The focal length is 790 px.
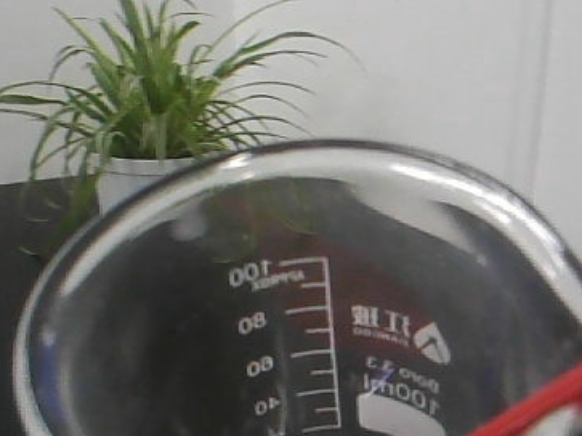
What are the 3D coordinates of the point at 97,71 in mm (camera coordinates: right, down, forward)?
(-278, -211, 1168)

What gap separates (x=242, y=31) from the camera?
5.307 feet

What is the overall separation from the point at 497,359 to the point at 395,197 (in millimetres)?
29

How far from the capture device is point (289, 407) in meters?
0.14

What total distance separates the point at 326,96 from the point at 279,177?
4.327 feet

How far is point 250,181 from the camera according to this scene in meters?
0.12

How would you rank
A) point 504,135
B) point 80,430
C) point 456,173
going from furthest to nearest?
point 504,135 > point 456,173 > point 80,430

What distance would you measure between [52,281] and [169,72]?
3.540 feet

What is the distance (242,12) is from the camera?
5.265 feet

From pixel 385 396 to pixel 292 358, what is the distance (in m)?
0.02

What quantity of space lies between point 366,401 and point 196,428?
3.0cm

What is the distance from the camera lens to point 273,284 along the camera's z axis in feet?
0.43

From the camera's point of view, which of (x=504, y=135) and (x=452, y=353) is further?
(x=504, y=135)

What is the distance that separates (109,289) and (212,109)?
1.14 metres

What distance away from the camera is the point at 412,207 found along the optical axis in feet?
0.39

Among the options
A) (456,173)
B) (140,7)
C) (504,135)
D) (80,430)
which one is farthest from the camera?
(140,7)

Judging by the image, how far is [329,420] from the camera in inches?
5.39

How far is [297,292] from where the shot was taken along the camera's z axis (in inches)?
5.15

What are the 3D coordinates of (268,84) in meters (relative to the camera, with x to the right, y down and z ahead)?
(-0.042, -0.256, 1.526)

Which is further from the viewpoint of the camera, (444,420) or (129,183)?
(129,183)

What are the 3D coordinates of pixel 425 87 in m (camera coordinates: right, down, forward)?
(0.208, -0.202, 1.219)

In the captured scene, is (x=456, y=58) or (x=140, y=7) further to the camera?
(x=140, y=7)

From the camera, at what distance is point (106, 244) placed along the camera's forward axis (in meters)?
0.12
